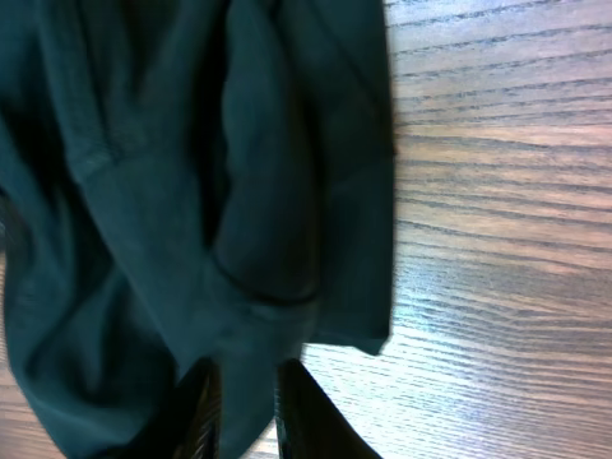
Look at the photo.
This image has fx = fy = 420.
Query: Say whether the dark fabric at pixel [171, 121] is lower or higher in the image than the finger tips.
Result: Higher.
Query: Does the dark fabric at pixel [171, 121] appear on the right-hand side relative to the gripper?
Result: No.
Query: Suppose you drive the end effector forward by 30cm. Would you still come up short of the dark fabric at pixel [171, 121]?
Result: No.
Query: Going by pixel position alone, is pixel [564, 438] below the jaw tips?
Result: Yes.
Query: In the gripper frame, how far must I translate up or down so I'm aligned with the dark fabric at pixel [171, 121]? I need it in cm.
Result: 3.8 up
